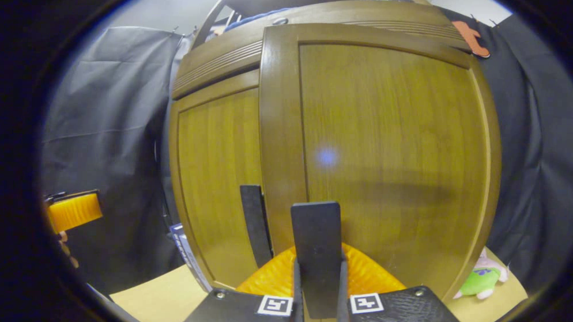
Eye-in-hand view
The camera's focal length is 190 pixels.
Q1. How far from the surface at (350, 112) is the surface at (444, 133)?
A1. The 3D distance between the surface at (444, 133) and the surface at (350, 112) comes to 9.8cm.

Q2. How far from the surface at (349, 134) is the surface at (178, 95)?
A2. The 3D distance between the surface at (178, 95) and the surface at (349, 134) comes to 38.4cm.

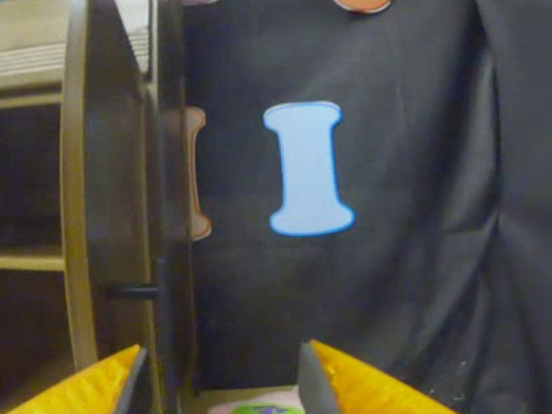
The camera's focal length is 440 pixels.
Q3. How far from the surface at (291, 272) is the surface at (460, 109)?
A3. The 3D distance between the surface at (460, 109) and the surface at (291, 272) comes to 61.9cm.

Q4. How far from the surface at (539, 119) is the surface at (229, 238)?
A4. The 3D distance between the surface at (229, 238) and the surface at (539, 119) comes to 78.3cm.

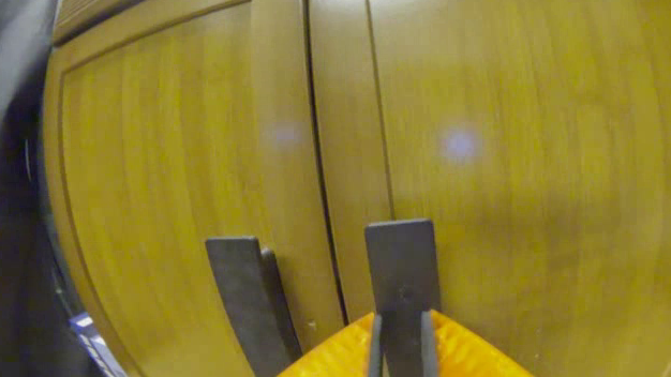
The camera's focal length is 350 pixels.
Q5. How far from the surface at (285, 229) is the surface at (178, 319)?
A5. The 3D distance between the surface at (178, 319) and the surface at (285, 229) comes to 13.9cm.

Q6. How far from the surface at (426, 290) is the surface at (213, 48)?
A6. The 3D distance between the surface at (213, 48) and the surface at (426, 290) comes to 20.3cm.

